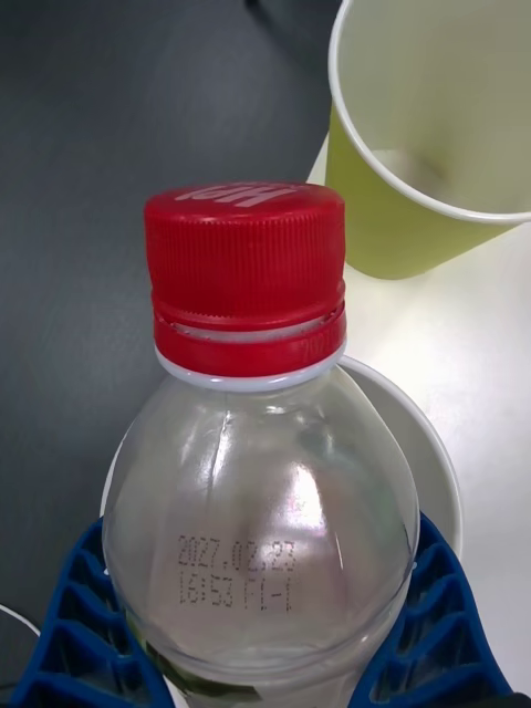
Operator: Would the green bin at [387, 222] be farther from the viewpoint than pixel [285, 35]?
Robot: No.
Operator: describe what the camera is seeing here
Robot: A clear plastic bottle with a red screw cap is between two blue ribbed gripper fingers, with a white round container behind it and a yellow-green cup-like container at the upper right.
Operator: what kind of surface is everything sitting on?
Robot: A plain white surface, dark gray to the left.
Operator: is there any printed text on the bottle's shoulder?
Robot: Yes, a dotted date and time code.
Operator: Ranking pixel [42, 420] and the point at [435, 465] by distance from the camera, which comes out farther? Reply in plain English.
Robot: Checking pixel [42, 420] against the point at [435, 465], the farther from the camera turns out to be pixel [42, 420].
